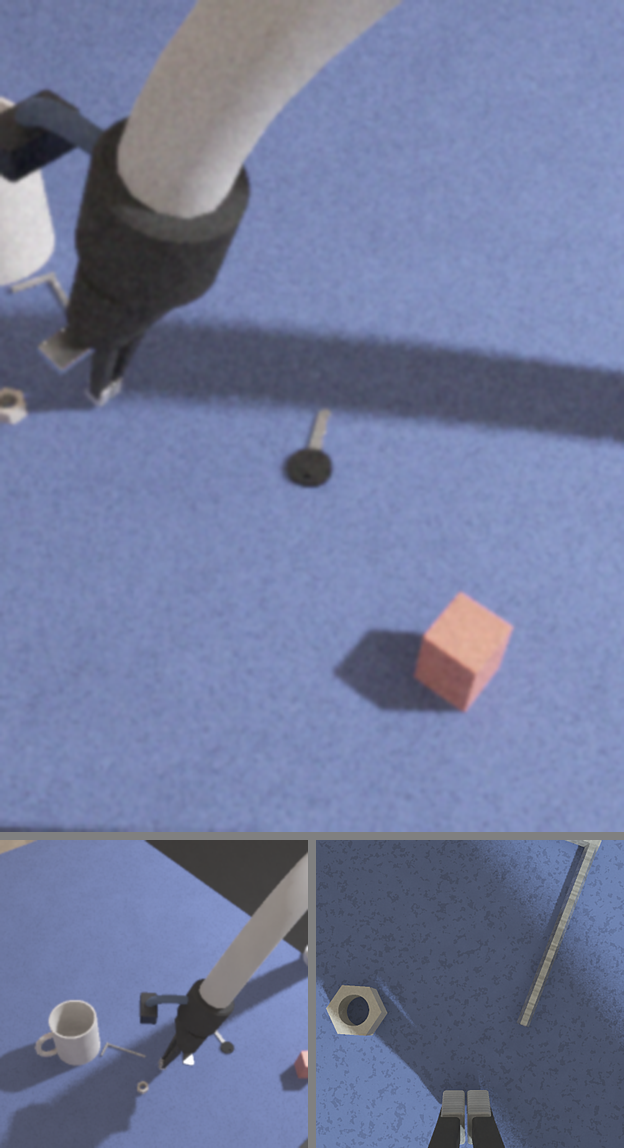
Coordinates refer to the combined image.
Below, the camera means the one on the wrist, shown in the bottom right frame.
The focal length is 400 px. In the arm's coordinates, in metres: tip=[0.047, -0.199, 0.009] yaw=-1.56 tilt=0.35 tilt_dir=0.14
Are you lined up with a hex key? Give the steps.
Hex key: at (559, 929)
Going straight down, the gripper lands at: (466, 1101)
Gap right in the image ≈ 0.038 m
Gap up in the image ≈ 0.069 m
Image right, in the arm's axes = (cos(yaw), sin(yaw)) = (cos(-1.56), sin(-1.56)) = (0.011, -1.000)
Image up, in the arm's axes = (-sin(yaw), cos(yaw)) = (1.000, 0.011)
Move = gap right * image right + gap up * image up = 0.038 * (0.011, -1.000) + 0.069 * (1.000, 0.011) = (0.069, -0.037) m
New position = tip + move = (0.047, -0.199) + (0.069, -0.037) = (0.116, -0.236) m
Distance to move = sqrt(0.069^2 + (-0.037)^2) = 0.078 m
Lined up (within 0.02 m)? 0.078 >= 0.02, so no
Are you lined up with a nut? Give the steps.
Nut: at (343, 1004)
Going straight down, the gripper lands at: (466, 1101)
Gap right in the image ≈ -0.050 m
Gap up in the image ≈ 0.040 m
Image right, in the arm's axes = (cos(yaw), sin(yaw)) = (cos(-1.56), sin(-1.56)) = (0.011, -1.000)
Image up, in the arm's axes = (-sin(yaw), cos(yaw)) = (1.000, 0.011)
Move = gap right * image right + gap up * image up = -0.050 * (0.011, -1.000) + 0.040 * (1.000, 0.011) = (0.039, 0.050) m
New position = tip + move = (0.047, -0.199) + (0.039, 0.050) = (0.086, -0.149) m
Distance to move = sqrt(0.039^2 + 0.050^2) = 0.063 m
Lined up (within 0.02 m)? 0.063 >= 0.02, so no
